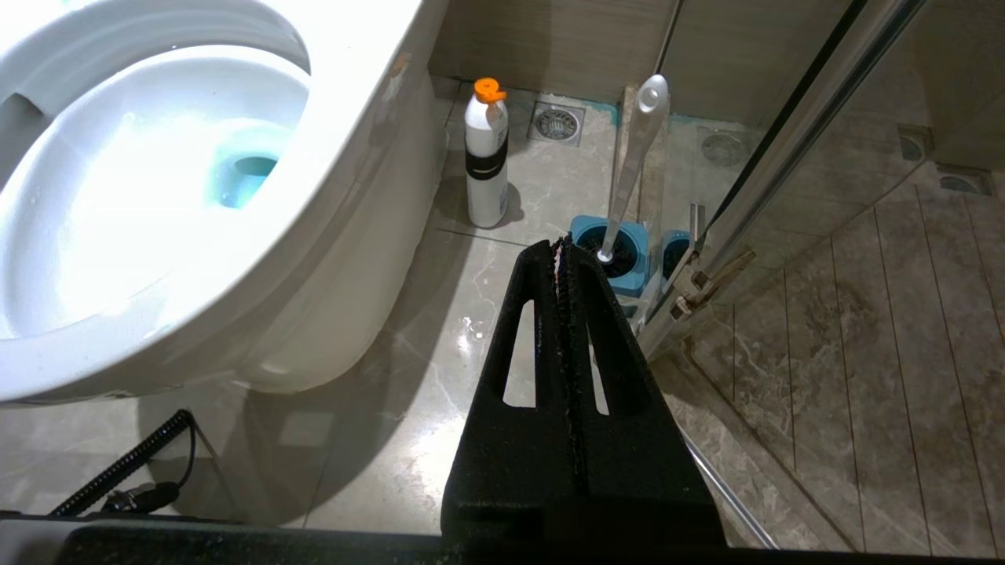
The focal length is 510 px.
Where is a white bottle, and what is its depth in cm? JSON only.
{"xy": [487, 118], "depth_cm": 63.8}
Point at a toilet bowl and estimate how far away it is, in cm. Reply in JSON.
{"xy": [224, 138], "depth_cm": 60.8}
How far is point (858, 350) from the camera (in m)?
0.72
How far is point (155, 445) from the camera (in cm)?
67.5
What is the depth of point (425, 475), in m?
0.67
